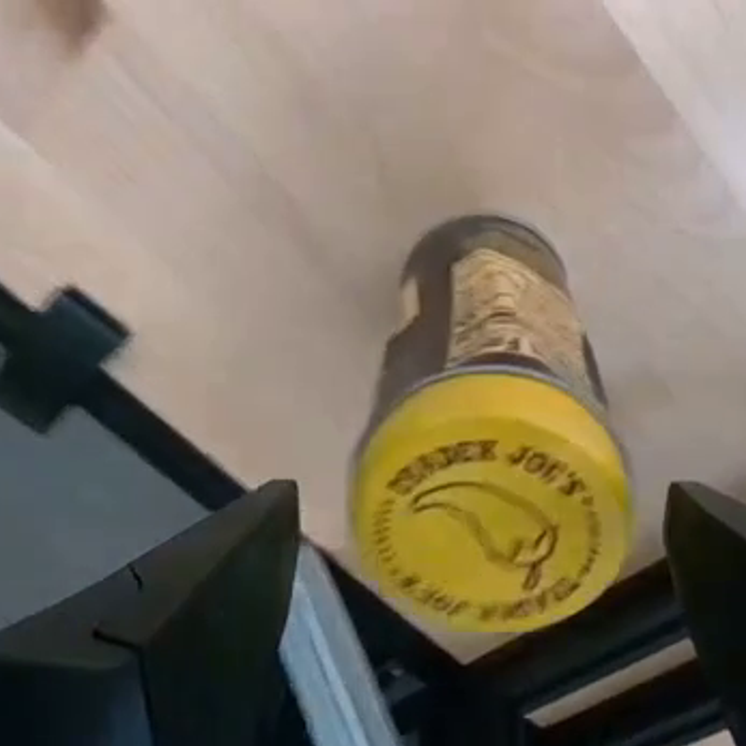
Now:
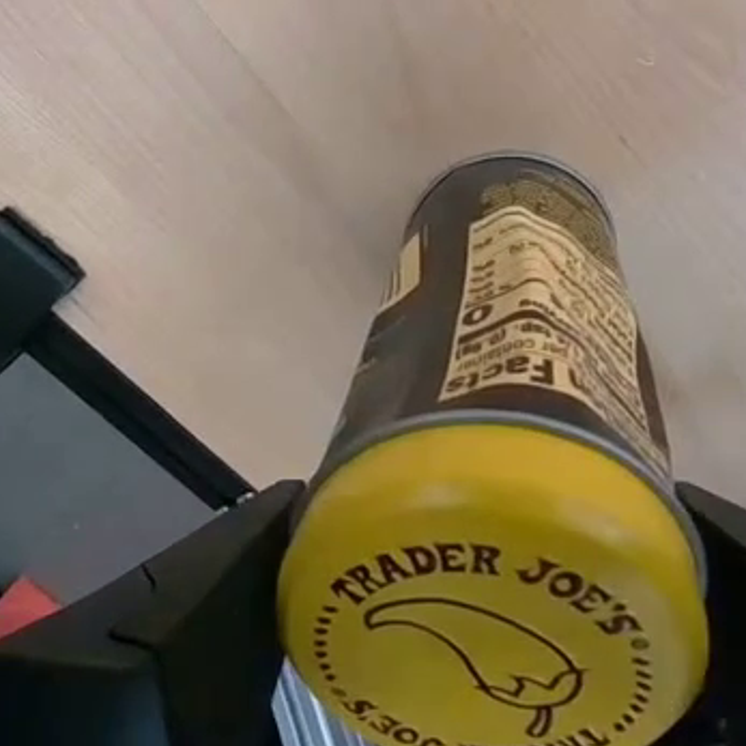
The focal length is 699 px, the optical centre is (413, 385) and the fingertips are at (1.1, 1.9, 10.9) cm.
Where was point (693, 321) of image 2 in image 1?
[624, 341]
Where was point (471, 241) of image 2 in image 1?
[455, 275]
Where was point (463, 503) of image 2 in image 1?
[472, 415]
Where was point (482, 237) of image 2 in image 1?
[462, 271]
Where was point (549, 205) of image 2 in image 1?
[508, 247]
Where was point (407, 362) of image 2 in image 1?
[419, 354]
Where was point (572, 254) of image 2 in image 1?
[528, 278]
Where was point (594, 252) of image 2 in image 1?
[543, 276]
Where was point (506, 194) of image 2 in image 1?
[476, 242]
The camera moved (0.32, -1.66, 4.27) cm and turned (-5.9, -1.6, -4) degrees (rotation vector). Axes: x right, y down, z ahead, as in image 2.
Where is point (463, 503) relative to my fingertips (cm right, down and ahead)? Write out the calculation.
Same point in image 1: (472, 415)
Lens distortion: small
Without the rotation = (472, 415) rotated by (5.9, 1.6, 4) degrees = (492, 348)
Parallax in y = 348 − 503 = -155 px
Pixels from centre = 348 − 385 = -37 px
Depth = (focal length × move down − pixels from centre × move ahead) ÷ parallax = (699 × (-1.66) − (-37) × 4.27) ÷ (-155) = (-1160.34 − (-157.99)) ÷ (-155) = -1002.35 ÷ (-155) = 6.5 cm
Right of the camera = (x − centre x) × depth ÷ focal length = (463 − 413) × 6.5 ÷ 699 = 0.5 cm
Down from the camera = (y − centre y) × depth ÷ focal length = (503 − 385) × 6.5 ÷ 699 = 1.1 cm
Offset = (right, down, depth) − fingertips = (0.5, 1.1, 6.5) − (1.1, 1.9, 10.9) = (-0.6, -0.8, -4.4) cm
Would closing now pinch that exact spot? no
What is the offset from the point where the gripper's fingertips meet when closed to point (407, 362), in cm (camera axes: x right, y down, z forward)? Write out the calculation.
Same point in image 1: (419, 354)
Lens distortion: small
Without the rotation = (419, 354) rotated by (5.9, 1.6, 4) degrees = (443, 282)
Parallax in y = 282 − 362 = -80 px
Pixels from centre = 282 − 385 = -103 px
Depth = (focal length × move down − pixels from centre × move ahead) ÷ parallax = (699 × (-1.66) − (-103) × 4.27) ÷ (-80) = (-1160.34 − (-439.81)) ÷ (-80) = -720.53 ÷ (-80) = 9.0 cm
Right of the camera = (x − centre x) × depth ÷ focal length = (407 − 413) × 9.0 ÷ 699 = -0.1 cm
Down from the camera = (y − centre y) × depth ÷ focal length = (362 − 385) × 9.0 ÷ 699 = -0.3 cm
Offset = (right, down, depth) − fingertips = (-0.1, -0.3, 9.0) − (1.1, 1.9, 10.9) = (-1.2, -2.2, -1.9) cm
Would closing now pinch that exact spot? no
